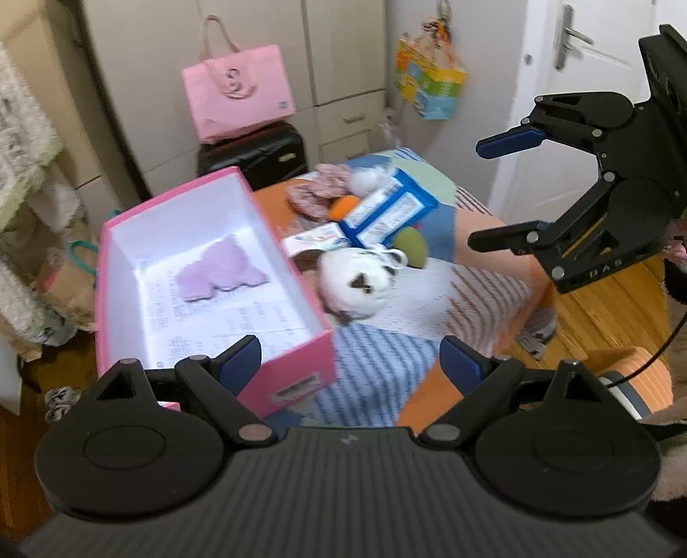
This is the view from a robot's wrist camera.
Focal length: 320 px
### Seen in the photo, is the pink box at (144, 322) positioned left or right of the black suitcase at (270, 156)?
left

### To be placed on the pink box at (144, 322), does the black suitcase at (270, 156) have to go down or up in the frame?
down

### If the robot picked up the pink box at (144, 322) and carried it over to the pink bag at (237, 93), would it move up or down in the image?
up

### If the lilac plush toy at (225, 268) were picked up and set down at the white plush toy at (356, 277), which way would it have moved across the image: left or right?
right

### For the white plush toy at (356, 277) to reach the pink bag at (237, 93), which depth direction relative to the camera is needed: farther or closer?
farther

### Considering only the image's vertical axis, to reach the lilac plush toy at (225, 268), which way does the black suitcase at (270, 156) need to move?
down

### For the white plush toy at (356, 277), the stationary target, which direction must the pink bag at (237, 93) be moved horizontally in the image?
right

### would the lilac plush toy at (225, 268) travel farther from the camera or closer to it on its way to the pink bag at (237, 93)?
farther

